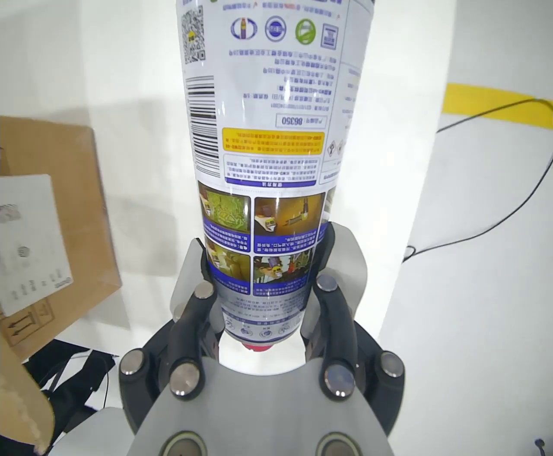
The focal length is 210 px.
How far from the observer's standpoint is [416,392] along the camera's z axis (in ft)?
3.301

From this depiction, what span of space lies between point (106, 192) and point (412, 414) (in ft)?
5.307

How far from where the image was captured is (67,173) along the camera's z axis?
22.5 cm

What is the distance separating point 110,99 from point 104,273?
23.4cm

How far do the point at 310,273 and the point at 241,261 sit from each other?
0.112 feet

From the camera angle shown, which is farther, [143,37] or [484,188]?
[484,188]

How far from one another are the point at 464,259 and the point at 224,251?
1.048 meters

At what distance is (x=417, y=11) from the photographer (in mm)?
175

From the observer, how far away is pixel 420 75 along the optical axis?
0.631 ft

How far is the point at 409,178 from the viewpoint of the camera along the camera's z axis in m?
0.224

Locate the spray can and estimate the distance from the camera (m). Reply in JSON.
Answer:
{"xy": [277, 142], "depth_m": 0.063}

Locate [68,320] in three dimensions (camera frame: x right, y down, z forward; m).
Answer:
(-0.255, 0.114, 0.242)

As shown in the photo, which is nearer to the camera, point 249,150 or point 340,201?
point 249,150

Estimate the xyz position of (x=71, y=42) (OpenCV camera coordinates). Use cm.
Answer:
(-24.3, -22.3, 21.4)

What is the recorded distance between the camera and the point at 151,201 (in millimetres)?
273

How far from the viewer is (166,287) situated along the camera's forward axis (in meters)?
0.321

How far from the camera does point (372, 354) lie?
0.072 metres

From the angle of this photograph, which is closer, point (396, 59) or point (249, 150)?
point (249, 150)

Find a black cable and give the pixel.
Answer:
(507,216)
